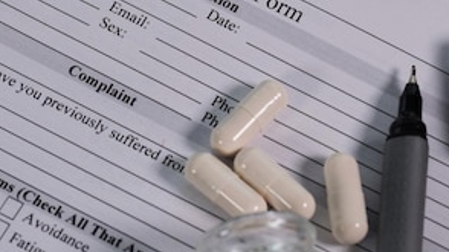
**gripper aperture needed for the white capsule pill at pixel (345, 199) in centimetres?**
0.9 cm

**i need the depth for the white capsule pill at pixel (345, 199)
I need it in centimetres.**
44.4 cm

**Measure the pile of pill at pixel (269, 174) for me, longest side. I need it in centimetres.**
4.2 cm

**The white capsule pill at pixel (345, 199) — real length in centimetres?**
2.2 cm

